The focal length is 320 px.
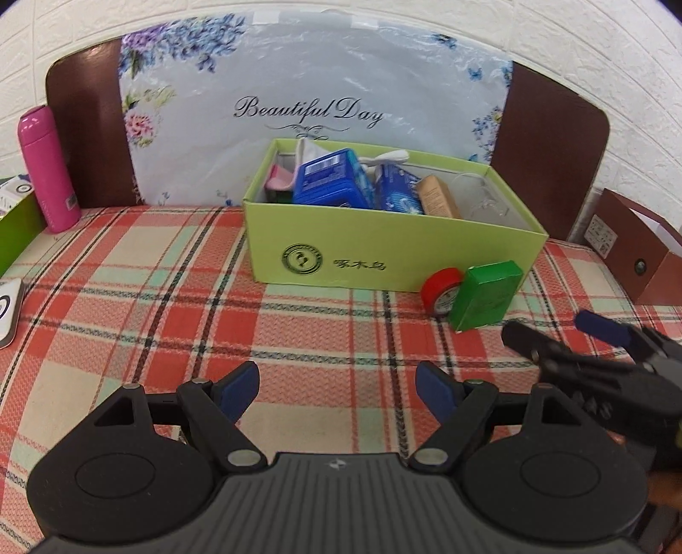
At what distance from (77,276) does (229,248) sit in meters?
0.188

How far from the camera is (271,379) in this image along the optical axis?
22.6 centimetres

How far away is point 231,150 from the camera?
351 mm

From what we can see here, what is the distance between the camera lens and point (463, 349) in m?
0.262

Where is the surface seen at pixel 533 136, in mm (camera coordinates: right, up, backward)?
(266, 206, -330)

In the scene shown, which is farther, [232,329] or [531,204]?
[531,204]

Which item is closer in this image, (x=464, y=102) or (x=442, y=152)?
(x=464, y=102)

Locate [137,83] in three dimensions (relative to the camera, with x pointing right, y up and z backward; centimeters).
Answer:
(-24.3, 25.0, -26.8)

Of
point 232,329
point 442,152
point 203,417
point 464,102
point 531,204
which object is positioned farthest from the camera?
point 531,204

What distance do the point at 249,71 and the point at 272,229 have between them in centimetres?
20.2

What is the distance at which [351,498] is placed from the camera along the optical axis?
0.160ft

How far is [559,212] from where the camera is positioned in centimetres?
40.7

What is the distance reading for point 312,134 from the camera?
343 millimetres

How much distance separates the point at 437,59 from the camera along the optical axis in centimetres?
27.6

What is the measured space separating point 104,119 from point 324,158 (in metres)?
0.327

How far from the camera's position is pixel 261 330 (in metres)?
0.255

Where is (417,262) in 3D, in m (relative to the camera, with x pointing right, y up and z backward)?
(0.072, 0.023, -0.275)

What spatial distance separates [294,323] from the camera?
264 millimetres

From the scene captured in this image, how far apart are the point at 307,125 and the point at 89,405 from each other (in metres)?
0.360

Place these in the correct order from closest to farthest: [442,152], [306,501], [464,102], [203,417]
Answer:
[306,501]
[203,417]
[464,102]
[442,152]

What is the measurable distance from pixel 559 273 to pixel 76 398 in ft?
1.817

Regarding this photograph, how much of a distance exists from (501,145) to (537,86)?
10.3 centimetres

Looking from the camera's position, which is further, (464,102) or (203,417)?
(464,102)
